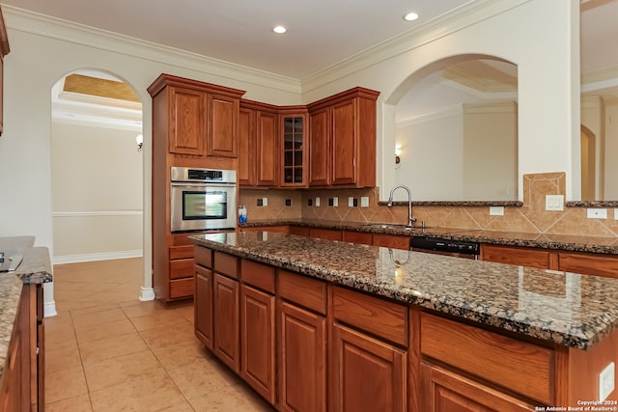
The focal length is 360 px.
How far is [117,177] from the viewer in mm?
6855

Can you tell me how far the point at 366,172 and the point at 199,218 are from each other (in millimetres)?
1947

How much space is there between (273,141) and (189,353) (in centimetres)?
298

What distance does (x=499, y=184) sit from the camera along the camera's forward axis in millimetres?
5812

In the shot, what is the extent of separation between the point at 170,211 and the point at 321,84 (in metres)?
2.75

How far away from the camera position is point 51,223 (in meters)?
3.58

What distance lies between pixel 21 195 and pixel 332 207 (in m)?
3.40

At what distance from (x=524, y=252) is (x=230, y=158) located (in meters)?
3.03

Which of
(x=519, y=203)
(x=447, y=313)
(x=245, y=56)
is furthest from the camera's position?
(x=245, y=56)

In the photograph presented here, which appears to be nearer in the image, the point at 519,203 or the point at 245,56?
the point at 519,203

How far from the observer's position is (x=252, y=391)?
2135 mm

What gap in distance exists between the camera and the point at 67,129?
6.31 m

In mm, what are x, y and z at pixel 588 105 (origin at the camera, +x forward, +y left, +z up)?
(5266, -4125, 1482)

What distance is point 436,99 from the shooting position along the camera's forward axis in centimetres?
594

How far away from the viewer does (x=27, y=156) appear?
3424mm

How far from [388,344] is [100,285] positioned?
4746mm

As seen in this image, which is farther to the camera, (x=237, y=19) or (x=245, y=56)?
(x=245, y=56)

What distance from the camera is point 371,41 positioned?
13.1 feet

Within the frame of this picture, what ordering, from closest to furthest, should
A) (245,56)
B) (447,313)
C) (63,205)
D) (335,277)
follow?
(447,313)
(335,277)
(245,56)
(63,205)

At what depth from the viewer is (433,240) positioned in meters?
2.90

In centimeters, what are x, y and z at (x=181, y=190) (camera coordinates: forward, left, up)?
(374, 134, 16)

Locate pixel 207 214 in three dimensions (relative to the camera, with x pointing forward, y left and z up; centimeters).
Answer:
(394, 113, -10)

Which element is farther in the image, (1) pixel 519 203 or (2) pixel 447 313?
(1) pixel 519 203
